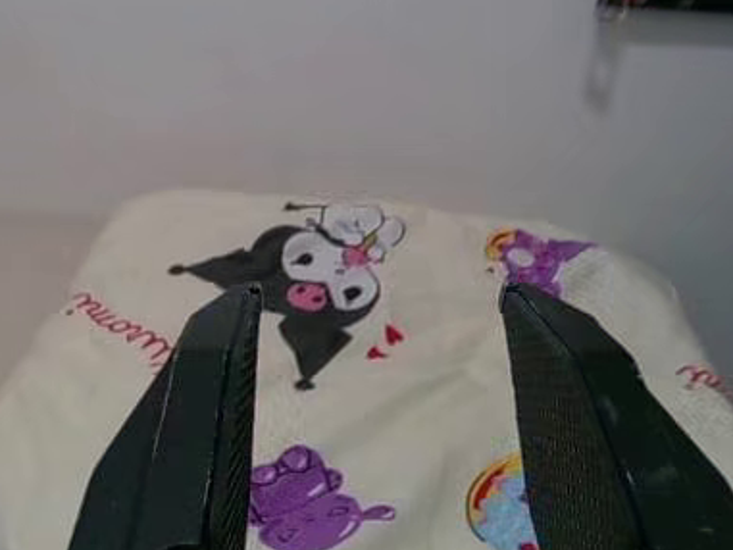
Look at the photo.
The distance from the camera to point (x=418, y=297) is 809 millimetres.
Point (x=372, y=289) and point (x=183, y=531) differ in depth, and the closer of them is point (x=183, y=531).
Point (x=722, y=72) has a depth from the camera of 913 millimetres.
